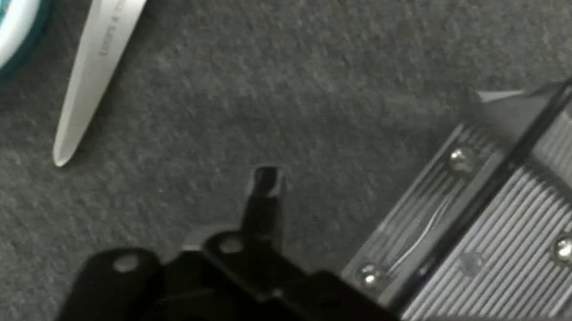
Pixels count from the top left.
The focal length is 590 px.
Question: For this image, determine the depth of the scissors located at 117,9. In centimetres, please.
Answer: Roughly 18.2 centimetres.

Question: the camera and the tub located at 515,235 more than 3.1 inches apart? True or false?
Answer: true

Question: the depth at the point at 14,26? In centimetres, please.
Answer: Close to 16.0 centimetres.

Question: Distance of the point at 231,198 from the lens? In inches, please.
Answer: I'd say 7.8 inches.

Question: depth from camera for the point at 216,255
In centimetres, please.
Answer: Somewhere near 11.4 centimetres.

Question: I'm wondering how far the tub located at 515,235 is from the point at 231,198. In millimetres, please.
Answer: It's about 96 millimetres.

